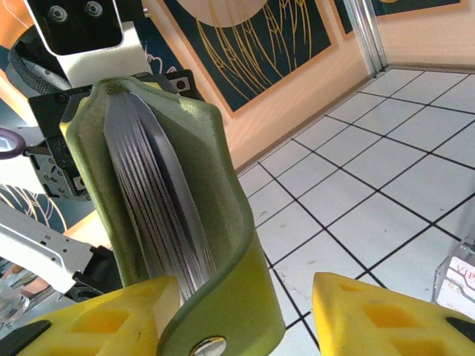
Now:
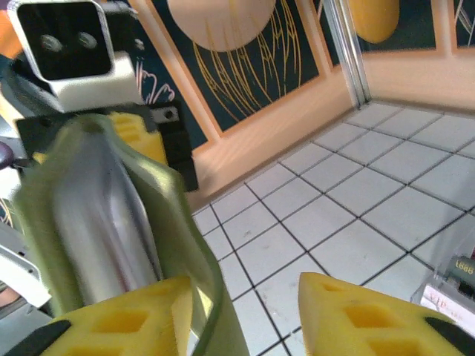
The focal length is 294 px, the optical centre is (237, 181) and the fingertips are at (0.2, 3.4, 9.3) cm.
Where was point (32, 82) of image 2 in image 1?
[38, 64]
